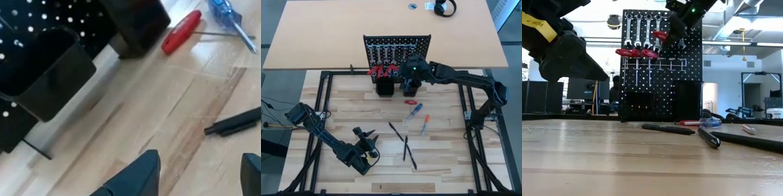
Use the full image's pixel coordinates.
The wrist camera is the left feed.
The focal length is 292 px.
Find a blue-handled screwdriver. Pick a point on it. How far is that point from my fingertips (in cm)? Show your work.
Where the fingertips would meet: at (200, 167), depth ≈ 11.0 cm
Blue-handled screwdriver: at (223, 7), depth ≈ 34.8 cm
Forward = object depth - fingertip depth = 34.8 - 11.0 = 23.8 cm
Right of the fingertips ≈ 5.0 cm
Down from the fingertips ≈ -14.8 cm
Distance = √(forward² + right² + down²) = √(23.8² + 5.0² + (-14.8)²) = 28.5 cm
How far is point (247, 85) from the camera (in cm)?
27.0
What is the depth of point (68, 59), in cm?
29.4
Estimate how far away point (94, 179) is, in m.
0.294
